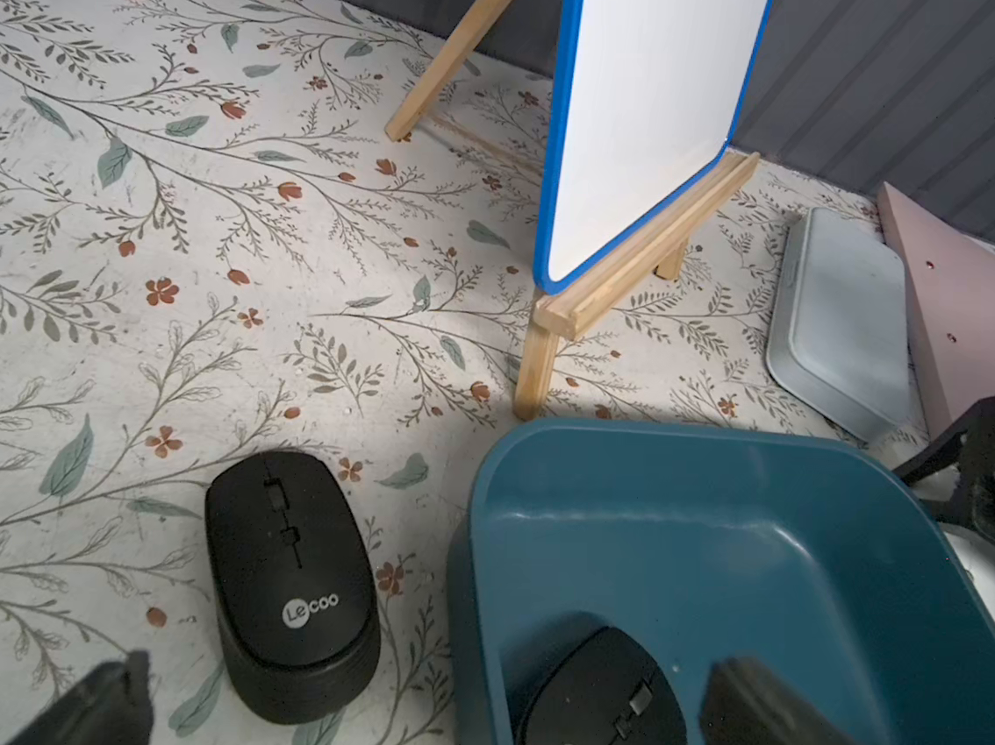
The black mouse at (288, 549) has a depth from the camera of 22 cm.
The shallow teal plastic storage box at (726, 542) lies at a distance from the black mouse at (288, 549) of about 23 cm.
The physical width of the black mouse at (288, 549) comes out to 6 cm.
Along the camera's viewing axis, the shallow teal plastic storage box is 31 cm out.
